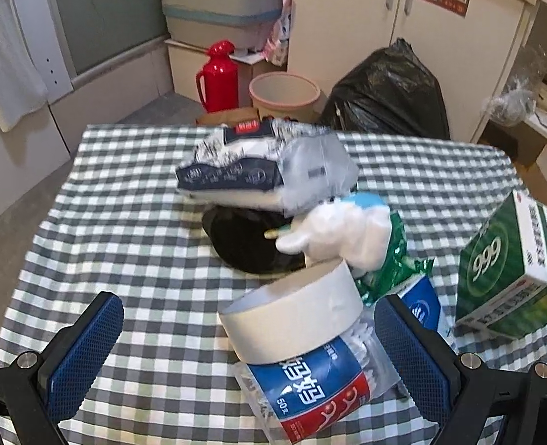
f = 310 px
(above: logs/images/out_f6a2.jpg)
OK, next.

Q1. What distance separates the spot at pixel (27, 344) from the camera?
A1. 171 mm

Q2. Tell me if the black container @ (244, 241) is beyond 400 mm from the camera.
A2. no

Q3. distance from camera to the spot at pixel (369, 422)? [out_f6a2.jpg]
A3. 169 mm

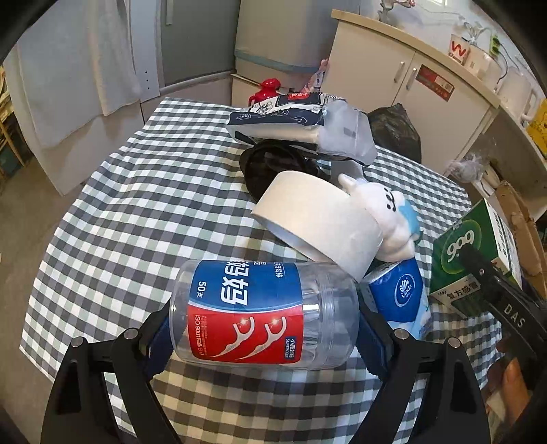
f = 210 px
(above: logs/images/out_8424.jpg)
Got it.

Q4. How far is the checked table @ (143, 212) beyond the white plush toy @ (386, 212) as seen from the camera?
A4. 55 mm

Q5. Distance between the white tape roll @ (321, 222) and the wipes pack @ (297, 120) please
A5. 72 mm

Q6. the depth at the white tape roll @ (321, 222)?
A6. 100 mm

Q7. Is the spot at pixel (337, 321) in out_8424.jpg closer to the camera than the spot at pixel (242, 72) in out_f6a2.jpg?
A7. yes

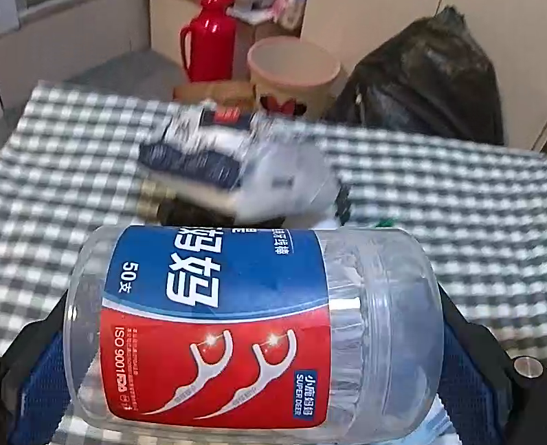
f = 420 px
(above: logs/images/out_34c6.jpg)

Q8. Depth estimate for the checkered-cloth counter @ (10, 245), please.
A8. 270 mm

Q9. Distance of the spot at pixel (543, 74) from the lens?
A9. 723 mm

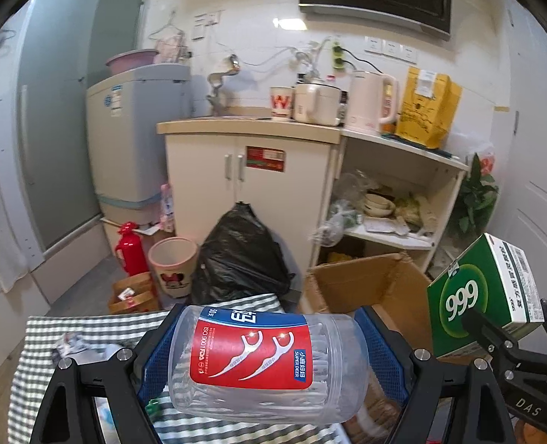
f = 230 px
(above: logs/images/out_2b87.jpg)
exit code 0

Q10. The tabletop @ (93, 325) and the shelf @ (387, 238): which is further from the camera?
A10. the shelf

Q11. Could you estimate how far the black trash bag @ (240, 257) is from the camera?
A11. 843 mm

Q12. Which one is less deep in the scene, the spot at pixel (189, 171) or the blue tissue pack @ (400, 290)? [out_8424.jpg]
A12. the blue tissue pack @ (400, 290)

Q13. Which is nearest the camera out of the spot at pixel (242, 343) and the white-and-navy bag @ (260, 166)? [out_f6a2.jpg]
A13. the spot at pixel (242, 343)

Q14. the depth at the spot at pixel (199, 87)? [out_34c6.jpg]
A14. 867 mm

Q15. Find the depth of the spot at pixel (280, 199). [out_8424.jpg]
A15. 107 mm

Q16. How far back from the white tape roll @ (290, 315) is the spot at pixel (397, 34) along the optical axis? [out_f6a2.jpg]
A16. 557 mm

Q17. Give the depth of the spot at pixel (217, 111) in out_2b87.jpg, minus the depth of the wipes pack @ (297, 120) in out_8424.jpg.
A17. 956 mm

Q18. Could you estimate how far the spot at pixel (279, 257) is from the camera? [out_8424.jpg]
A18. 163 mm

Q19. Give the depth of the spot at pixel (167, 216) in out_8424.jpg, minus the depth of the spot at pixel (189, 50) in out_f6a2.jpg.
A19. -897 mm

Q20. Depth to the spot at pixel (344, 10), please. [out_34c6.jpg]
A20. 952 mm

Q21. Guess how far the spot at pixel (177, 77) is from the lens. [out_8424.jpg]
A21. 837 mm

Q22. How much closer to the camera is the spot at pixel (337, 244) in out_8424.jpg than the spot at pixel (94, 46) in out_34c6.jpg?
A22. 1128 mm

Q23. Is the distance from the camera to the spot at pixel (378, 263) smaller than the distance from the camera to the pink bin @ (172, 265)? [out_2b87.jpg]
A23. yes

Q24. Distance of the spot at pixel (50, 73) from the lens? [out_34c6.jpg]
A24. 1154 mm

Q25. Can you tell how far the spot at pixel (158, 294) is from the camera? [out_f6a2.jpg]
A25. 217 mm

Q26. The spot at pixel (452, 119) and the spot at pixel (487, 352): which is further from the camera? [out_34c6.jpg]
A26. the spot at pixel (452, 119)

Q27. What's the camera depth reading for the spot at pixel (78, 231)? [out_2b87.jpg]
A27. 1006 mm

